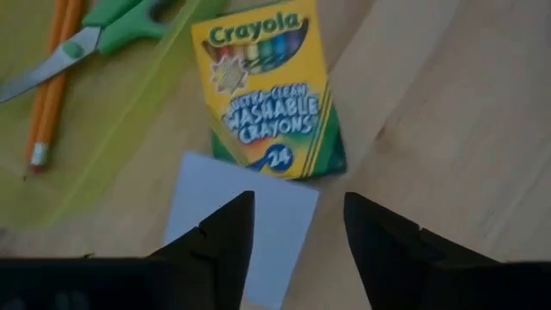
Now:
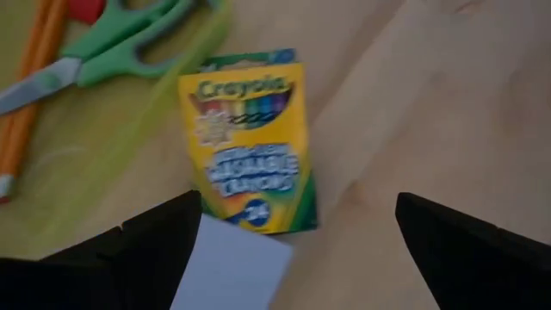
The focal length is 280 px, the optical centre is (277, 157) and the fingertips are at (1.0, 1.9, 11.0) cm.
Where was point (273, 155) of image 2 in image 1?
[291, 97]
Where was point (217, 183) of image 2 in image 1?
[236, 131]
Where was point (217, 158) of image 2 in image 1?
[234, 105]
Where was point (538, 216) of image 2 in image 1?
out of view
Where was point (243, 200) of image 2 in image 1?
[263, 145]
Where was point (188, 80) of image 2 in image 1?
[200, 27]
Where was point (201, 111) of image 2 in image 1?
[215, 58]
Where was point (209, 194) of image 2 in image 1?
[229, 142]
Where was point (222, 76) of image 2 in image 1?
[233, 19]
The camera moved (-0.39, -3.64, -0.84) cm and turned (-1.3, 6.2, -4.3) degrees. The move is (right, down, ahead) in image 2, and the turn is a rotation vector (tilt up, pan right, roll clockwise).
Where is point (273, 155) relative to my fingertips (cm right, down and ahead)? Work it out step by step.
Match in image 1: (291, 97)
Lens distortion: small
Corrected for the turn = (291, 97) rotated by (1.3, -6.2, 4.3) degrees = (265, 90)
Shift in y = 90 - 155 = -65 px
Pixels from centre = 90 - 157 = -67 px
Depth = (focal length * move down - pixels from centre * move ahead) / shift = (280 * (-3.64) - (-67) * (-0.84)) / (-65) = (-1019.2 - 56.28) / (-65) = -1075.48 / (-65) = 16.5 cm
Right of the camera = (x - centre x) * depth / focal length = (273 - 277) * 16.5 / 280 = -0.2 cm
Down from the camera = (y - centre y) * depth / focal length = (155 - 157) * 16.5 / 280 = -0.1 cm
From the fingertips = (right, down, depth) - fingertips = (-0.2, -0.1, 16.5) - (1.0, 1.9, 11.0) = (-1.2, -2.0, 5.5) cm
Between the fingers? no
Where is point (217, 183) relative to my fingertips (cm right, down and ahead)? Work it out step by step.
Match in image 1: (236, 131)
Lens distortion: small
Corrected for the turn = (236, 131) rotated by (1.3, -6.2, 4.3) degrees = (207, 120)
Shift in y = 120 - 183 = -63 px
Pixels from centre = 120 - 157 = -37 px
Depth = (focal length * move down - pixels from centre * move ahead) / shift = (280 * (-3.64) - (-37) * (-0.84)) / (-63) = (-1019.2 - 31.08) / (-63) = -1050.28 / (-63) = 16.7 cm
Right of the camera = (x - centre x) * depth / focal length = (217 - 277) * 16.7 / 280 = -3.6 cm
Down from the camera = (y - centre y) * depth / focal length = (183 - 157) * 16.7 / 280 = 1.6 cm
From the fingertips = (right, down, depth) - fingertips = (-3.6, 1.6, 16.7) - (1.0, 1.9, 11.0) = (-4.6, -0.3, 5.7) cm
Between the fingers? no
